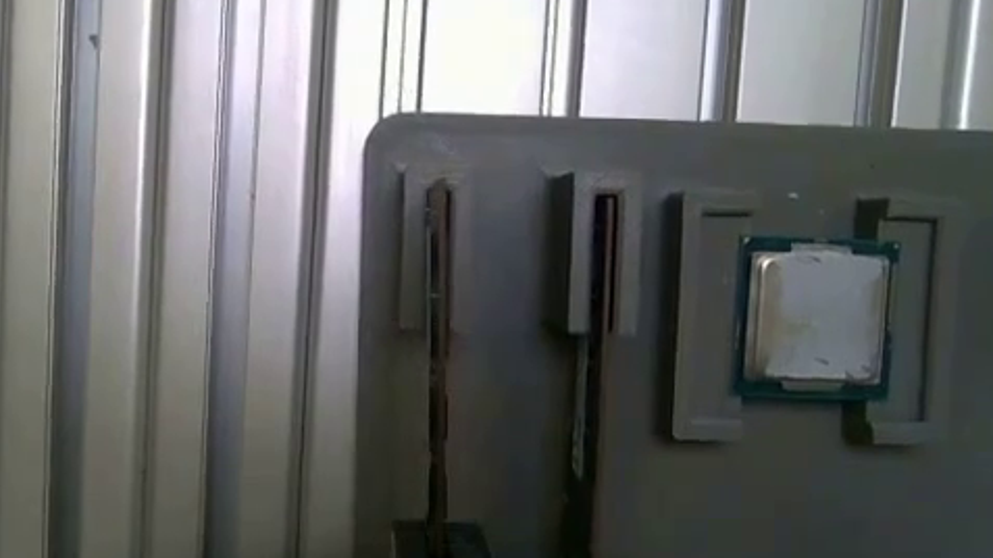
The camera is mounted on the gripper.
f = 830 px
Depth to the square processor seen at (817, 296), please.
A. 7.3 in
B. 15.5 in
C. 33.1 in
A.
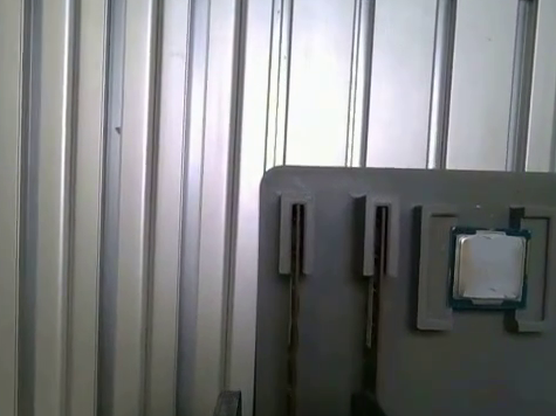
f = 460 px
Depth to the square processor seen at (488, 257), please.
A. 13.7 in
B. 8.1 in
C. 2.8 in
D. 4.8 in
B.
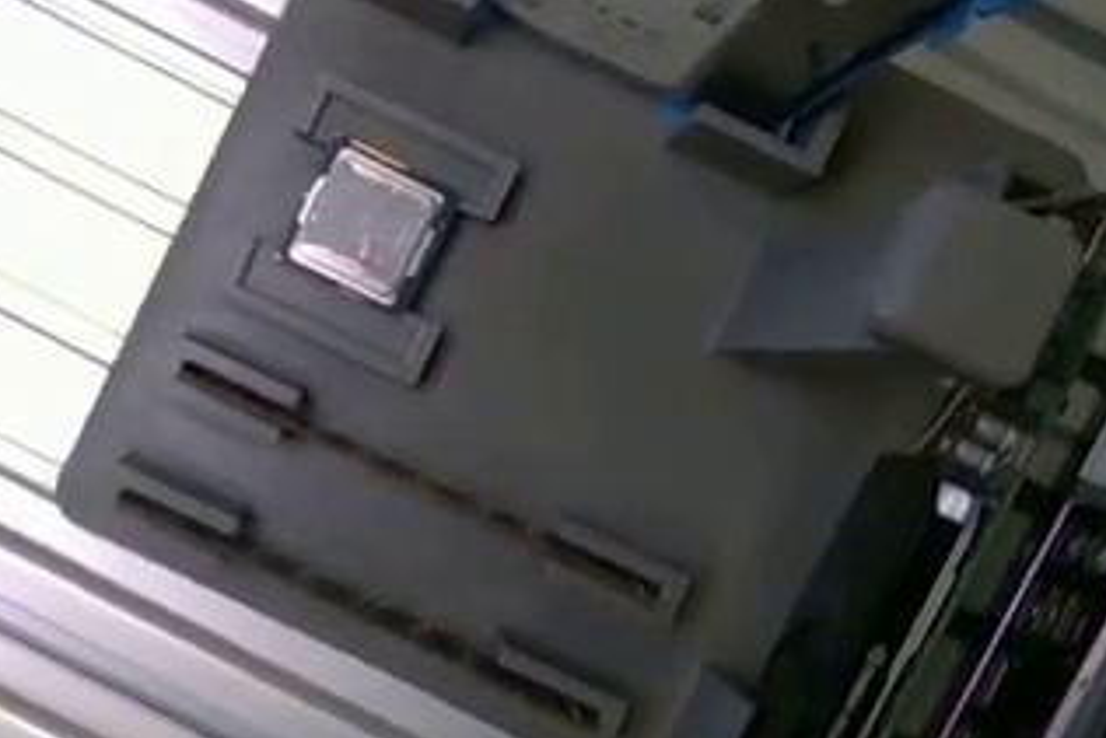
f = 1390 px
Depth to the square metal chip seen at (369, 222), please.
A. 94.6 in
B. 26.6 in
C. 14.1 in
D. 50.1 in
C.
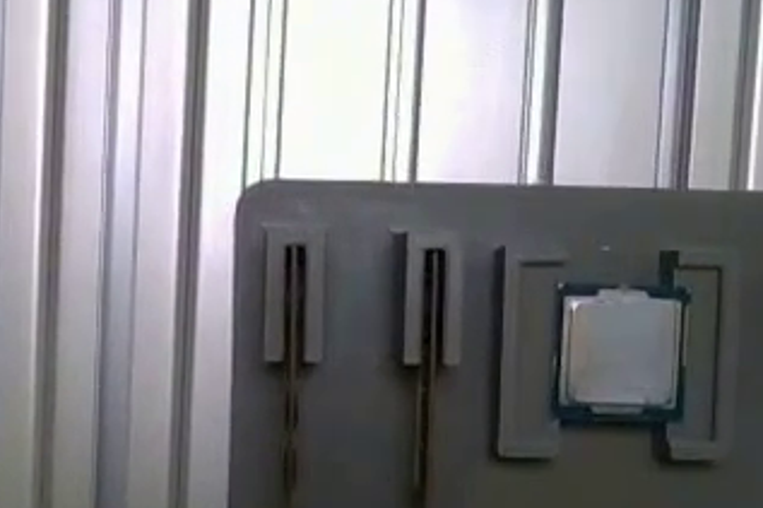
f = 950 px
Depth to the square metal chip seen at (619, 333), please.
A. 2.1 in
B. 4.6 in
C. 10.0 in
C.
